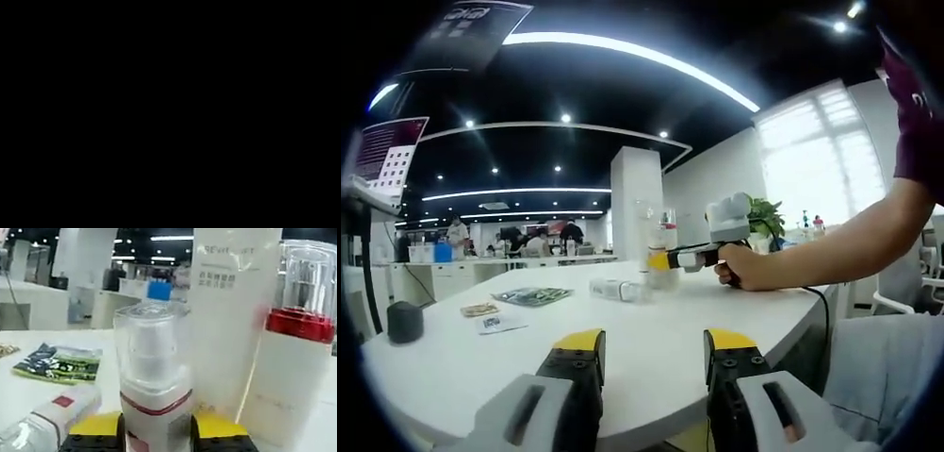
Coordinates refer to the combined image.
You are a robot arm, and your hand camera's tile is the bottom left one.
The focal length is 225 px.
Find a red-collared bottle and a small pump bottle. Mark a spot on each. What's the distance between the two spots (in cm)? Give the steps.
Red-collared bottle: pixel (293, 359), depth ≈ 9.0 cm
Small pump bottle: pixel (152, 397), depth ≈ 9.1 cm
Gap in the image plane ≈ 6.6 cm
Depth gap = 9.1 - 9.0 = 0.1 cm
Total distance = sqrt(gap in the image plane^2 + depth gap^2) = sqrt(6.6^2 + 0.1^2) = 6.6 cm
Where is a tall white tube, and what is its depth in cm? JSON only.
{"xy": [234, 317], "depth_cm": 11.8}
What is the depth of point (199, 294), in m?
0.131
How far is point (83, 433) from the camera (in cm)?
8.7
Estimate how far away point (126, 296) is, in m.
3.411
